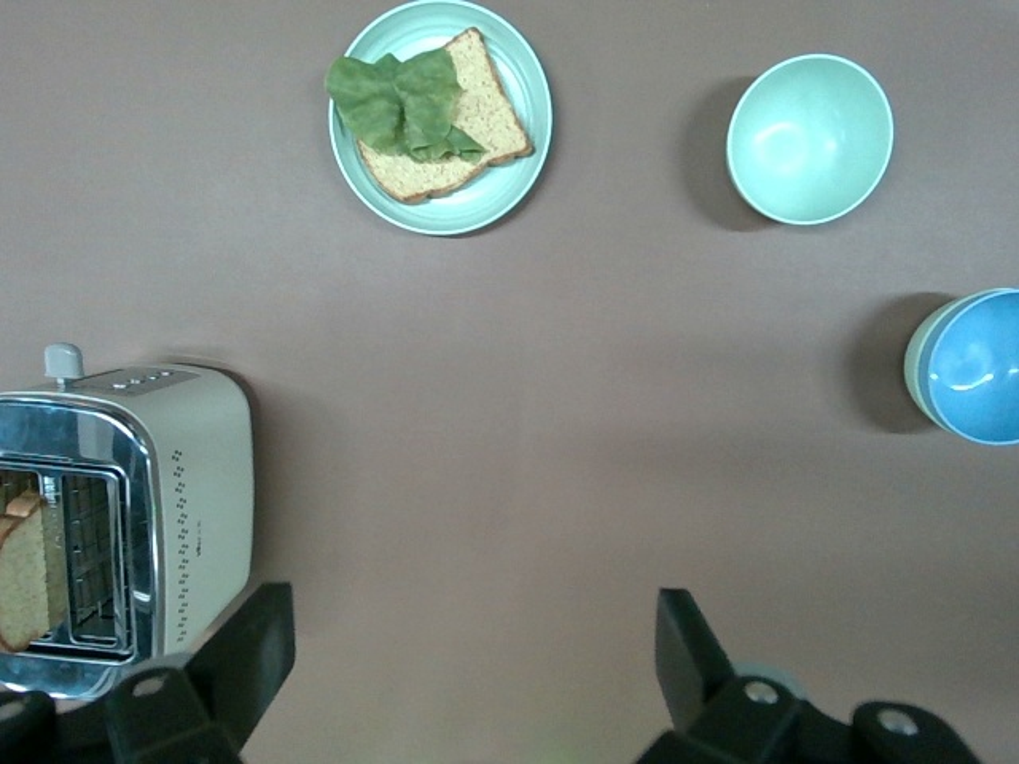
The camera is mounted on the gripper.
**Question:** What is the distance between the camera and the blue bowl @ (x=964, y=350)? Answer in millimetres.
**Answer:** Maybe 564mm.

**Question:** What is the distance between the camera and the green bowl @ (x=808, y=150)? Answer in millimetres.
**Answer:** Maybe 549mm.

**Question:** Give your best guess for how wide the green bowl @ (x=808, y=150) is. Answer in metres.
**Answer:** Best guess: 0.130m.

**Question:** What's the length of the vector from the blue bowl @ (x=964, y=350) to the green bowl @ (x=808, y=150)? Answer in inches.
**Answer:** Looks like 9.3in.

